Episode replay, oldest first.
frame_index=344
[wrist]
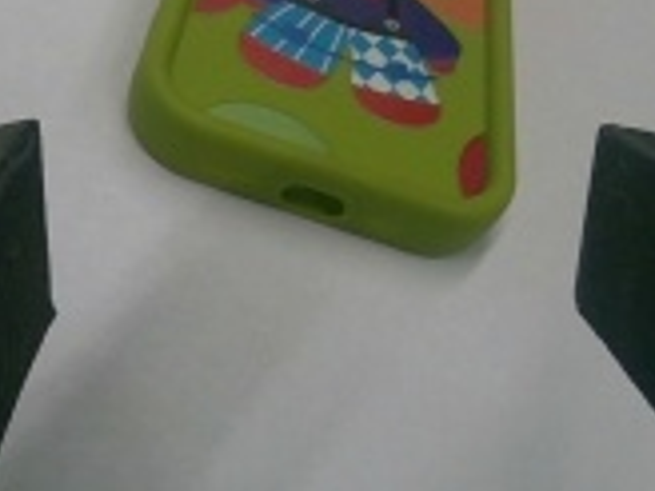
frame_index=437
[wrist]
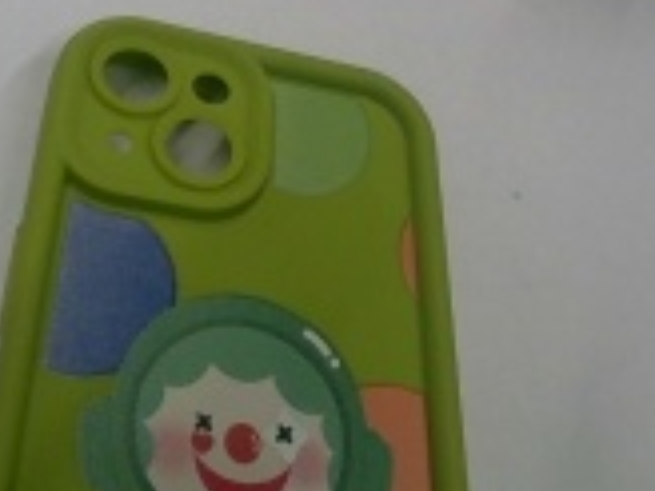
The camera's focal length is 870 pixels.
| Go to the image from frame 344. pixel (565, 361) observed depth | 17.0 cm |
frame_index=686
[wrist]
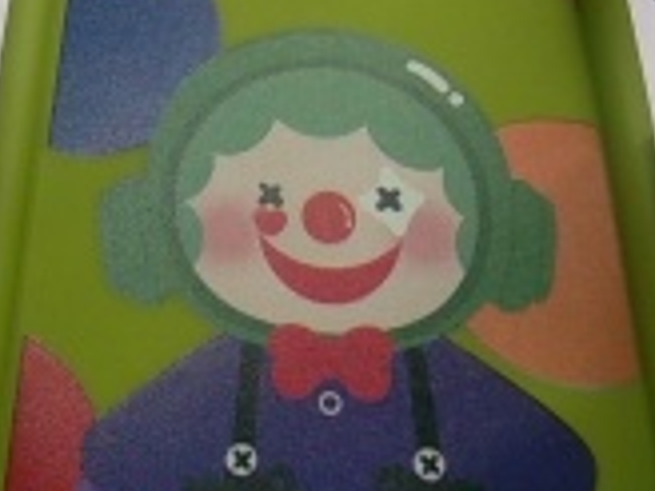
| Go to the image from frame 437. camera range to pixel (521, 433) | 16.8 cm |
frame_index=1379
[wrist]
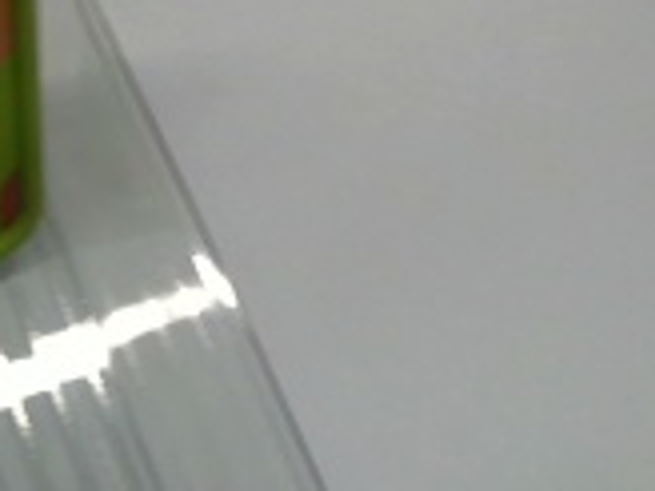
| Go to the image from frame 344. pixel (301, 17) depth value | 17.5 cm |
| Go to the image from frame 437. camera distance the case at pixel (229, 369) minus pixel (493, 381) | -3.1 cm |
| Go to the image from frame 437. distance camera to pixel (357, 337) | 15.1 cm |
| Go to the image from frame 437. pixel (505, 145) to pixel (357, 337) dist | 7.1 cm |
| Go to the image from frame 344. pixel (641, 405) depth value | 17.1 cm |
